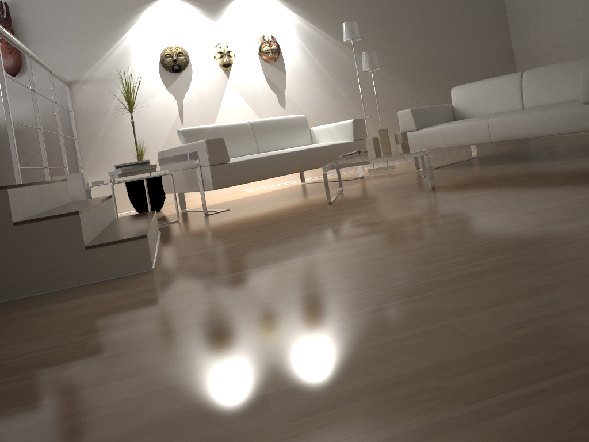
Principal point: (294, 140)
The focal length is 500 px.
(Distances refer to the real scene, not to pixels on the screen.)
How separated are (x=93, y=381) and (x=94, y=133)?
4.71 m

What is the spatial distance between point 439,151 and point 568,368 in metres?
5.73

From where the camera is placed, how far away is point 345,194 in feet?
12.2

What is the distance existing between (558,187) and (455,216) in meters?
0.68

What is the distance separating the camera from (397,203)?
9.39 ft

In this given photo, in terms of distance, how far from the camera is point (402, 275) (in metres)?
1.45

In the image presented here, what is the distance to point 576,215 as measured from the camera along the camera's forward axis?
1.84 m

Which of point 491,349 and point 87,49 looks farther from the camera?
point 87,49

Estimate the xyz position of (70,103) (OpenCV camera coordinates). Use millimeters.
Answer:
(-2370, -392, 5328)

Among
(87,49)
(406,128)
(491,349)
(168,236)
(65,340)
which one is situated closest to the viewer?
(491,349)

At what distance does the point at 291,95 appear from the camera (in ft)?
19.5

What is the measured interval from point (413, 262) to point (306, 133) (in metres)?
3.69

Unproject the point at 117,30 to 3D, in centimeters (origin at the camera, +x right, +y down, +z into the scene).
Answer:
(-194, -120, 551)

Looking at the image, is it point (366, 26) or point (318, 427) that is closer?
point (318, 427)

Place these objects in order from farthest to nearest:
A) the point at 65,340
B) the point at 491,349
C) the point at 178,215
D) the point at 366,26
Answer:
the point at 366,26, the point at 178,215, the point at 65,340, the point at 491,349

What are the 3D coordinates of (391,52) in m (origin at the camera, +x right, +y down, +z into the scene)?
(1.21, -1.10, 6.27)

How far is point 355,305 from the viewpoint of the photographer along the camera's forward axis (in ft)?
4.13

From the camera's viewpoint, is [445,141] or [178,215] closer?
[178,215]

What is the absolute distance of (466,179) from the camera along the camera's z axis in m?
3.41

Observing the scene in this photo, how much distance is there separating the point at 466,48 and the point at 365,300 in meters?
5.84

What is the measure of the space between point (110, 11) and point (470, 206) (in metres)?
4.56

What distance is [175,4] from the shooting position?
18.6 feet

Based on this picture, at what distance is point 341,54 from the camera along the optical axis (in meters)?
6.11
